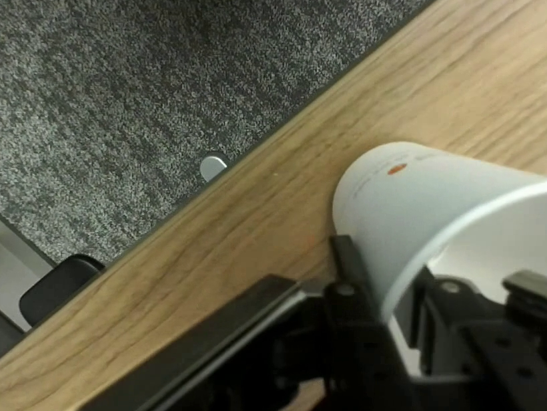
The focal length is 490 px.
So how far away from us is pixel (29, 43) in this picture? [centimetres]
102.3 centimetres.
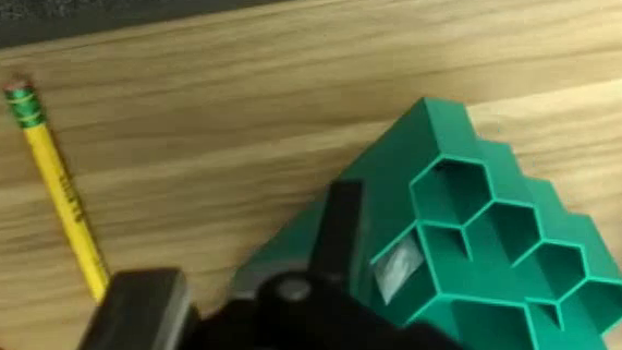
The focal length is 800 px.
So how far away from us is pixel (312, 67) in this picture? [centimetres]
29.5 centimetres.
